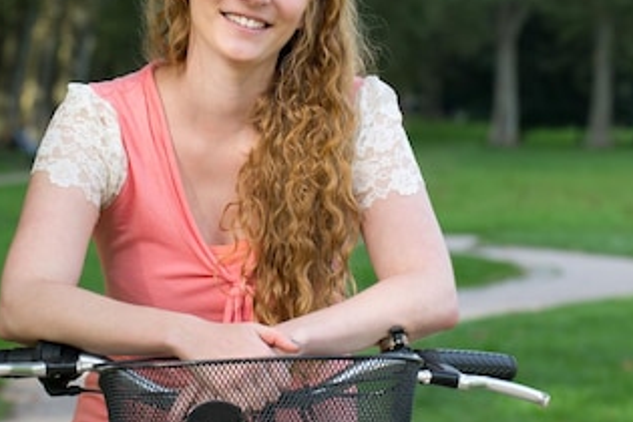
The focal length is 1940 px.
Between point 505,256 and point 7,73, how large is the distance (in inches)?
1176

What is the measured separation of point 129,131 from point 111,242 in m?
0.17

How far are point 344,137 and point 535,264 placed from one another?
718 inches

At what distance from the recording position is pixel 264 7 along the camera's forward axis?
2995 millimetres

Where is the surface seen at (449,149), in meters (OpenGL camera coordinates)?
(4.31, 1.99, -63.01)

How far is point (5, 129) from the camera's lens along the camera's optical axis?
48158 millimetres

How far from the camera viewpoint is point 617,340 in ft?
44.7

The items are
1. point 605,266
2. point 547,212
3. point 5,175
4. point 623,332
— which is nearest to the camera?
point 623,332

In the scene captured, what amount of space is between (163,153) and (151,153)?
0.06 ft

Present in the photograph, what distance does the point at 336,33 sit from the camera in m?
3.09

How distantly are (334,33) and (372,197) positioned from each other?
28cm

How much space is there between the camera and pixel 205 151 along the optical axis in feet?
9.86

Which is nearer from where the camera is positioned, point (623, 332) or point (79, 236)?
point (79, 236)

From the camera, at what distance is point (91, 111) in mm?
2957

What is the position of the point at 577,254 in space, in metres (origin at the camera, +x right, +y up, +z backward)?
(3.07, -0.51, -22.83)

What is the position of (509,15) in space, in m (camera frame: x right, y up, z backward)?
(6.68, 6.79, -67.02)

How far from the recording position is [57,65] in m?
61.2

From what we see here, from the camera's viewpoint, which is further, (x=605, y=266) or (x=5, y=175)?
(x=5, y=175)

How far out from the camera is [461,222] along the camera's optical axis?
2754 centimetres

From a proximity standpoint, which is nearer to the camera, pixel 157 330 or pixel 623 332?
pixel 157 330

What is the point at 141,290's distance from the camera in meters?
2.96

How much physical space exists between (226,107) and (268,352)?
0.58 m

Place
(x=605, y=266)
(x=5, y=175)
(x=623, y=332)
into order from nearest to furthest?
(x=623, y=332)
(x=605, y=266)
(x=5, y=175)
